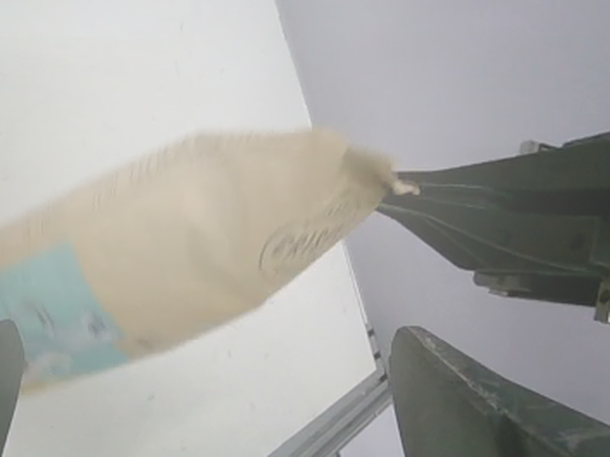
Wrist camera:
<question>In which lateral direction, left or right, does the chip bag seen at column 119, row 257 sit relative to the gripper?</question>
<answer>left</answer>
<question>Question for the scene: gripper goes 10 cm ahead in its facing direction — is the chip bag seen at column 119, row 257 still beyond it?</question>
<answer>no</answer>
